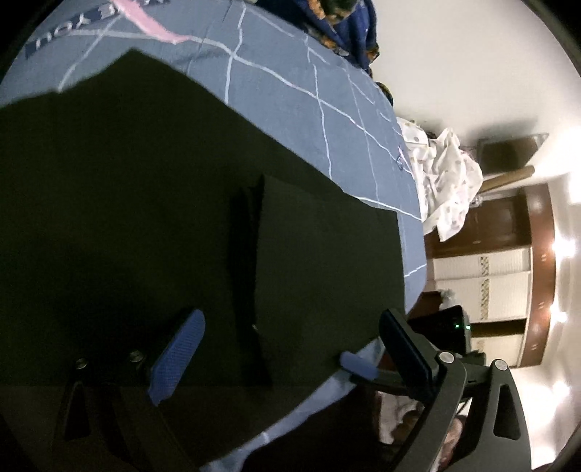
Q1. From where this photo was taken, how far away is the black pants at (145, 203), in inches?
A1. Approx. 3.4 in

Q2. In the actual world, the blue bedsheet at (297, 94) is how far from the black pants at (145, 203), in inches?
A2. Approx. 7.9 in

Q3. What's the difference between how far the spot at pixel (446, 121) is and how far the spot at pixel (280, 180) is from the camera, in inches?
A3. Approx. 25.4 in

Q4. Measure how much further back the spot at pixel (434, 165) is relative to the spot at pixel (284, 428). [inches]
A4. Approx. 28.6 in

Q5. How far away does the blue bedsheet at (297, 94) sit from the point where this was shot, in inches?
A5. Approx. 8.0 in

Q6. Under 18 in from the camera, the spot at pixel (320, 174)? Yes or no?
A6. Yes

Q7. Estimate the real-world distance between the spot at pixel (280, 180) and the spot at pixel (344, 143). [inches]
A7. Approx. 6.4 in

